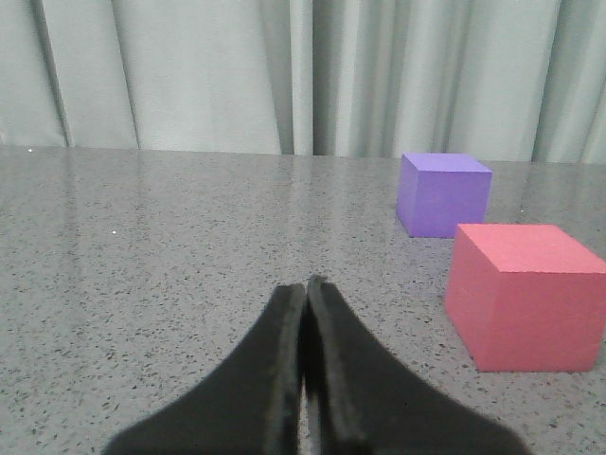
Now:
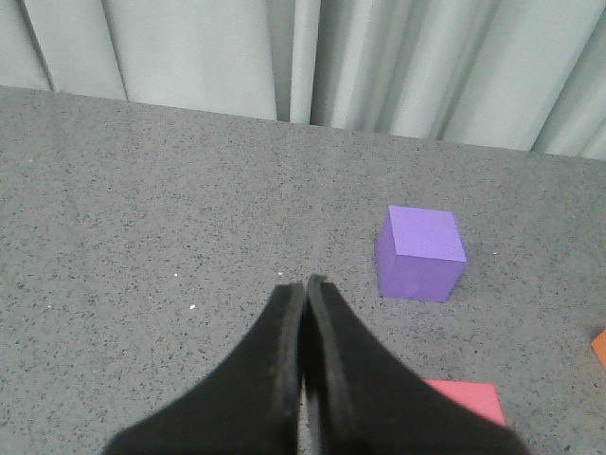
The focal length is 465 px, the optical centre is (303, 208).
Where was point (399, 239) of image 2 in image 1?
[419, 165]
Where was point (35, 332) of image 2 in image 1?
[32, 270]
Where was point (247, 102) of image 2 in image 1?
[253, 139]
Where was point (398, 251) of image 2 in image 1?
[420, 170]
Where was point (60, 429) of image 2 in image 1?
[52, 333]
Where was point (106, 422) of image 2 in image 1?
[109, 325]
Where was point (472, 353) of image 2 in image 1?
hidden
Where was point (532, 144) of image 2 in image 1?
[531, 153]
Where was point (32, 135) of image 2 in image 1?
[46, 166]
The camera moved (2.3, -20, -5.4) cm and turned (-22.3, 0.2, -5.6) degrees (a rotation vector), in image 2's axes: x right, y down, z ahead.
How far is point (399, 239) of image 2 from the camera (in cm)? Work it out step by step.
Match in image 1: (419, 165)
Lens distortion: small
Without the rotation = (419, 165) rotated by (22.3, -0.2, 5.6) degrees = (444, -21)
Parallax in y = -21 - 239 = -260 px
Pixels from centre = -21 - 208 = -229 px
Depth = (focal length * move down - pixels from centre * move ahead) / parallax = (465 * (-20) - (-229) * (-5.4)) / (-260) = (-9300 - 1236.6) / (-260) = -10536.6 / (-260) = 40.5 cm
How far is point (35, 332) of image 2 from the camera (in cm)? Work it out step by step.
Match in image 1: (32, 270)
Lens distortion: small
Without the rotation = (32, 270) rotated by (22.3, -0.2, 5.6) degrees = (24, 58)
Parallax in y = 58 - 332 = -274 px
Pixels from centre = 58 - 208 = -150 px
Depth = (focal length * move down - pixels from centre * move ahead) / parallax = (465 * (-20) - (-150) * (-5.4)) / (-274) = (-9300 - 810) / (-274) = -10110 / (-274) = 36.9 cm
